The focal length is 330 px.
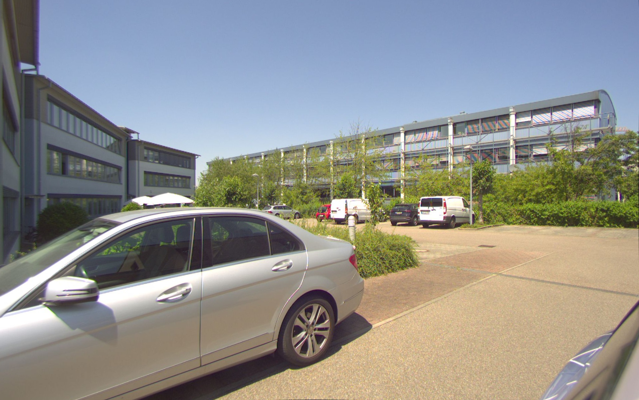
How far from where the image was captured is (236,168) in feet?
166

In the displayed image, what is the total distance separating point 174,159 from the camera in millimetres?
51753

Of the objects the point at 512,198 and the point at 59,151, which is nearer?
the point at 512,198

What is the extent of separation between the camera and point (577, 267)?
7.56 m

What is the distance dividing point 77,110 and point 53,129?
15.0ft

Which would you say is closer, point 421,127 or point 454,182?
point 454,182

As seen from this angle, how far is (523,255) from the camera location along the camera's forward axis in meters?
9.54

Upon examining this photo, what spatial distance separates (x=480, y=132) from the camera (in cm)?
3378

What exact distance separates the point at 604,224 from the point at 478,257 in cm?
1483

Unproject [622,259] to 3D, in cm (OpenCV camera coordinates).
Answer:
(807, 159, 869)

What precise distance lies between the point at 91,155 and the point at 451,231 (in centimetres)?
3014

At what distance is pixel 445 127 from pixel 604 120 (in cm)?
1380

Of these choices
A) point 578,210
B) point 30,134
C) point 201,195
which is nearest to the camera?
point 201,195

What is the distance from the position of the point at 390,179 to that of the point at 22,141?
34.8 meters

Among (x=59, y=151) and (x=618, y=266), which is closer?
(x=618, y=266)

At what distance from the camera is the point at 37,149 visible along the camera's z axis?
67.9 feet

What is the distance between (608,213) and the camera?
58.8ft

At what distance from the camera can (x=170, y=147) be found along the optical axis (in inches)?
1934

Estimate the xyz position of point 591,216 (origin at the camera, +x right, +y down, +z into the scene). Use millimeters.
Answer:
(15452, 1069, 18490)

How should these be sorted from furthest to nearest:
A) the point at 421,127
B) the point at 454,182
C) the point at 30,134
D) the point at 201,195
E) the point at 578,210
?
the point at 421,127 > the point at 454,182 > the point at 30,134 > the point at 578,210 > the point at 201,195

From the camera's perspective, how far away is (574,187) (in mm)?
19583

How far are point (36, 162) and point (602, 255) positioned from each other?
92.4ft

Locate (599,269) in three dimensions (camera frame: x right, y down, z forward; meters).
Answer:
(6.31, 1.56, 7.33)
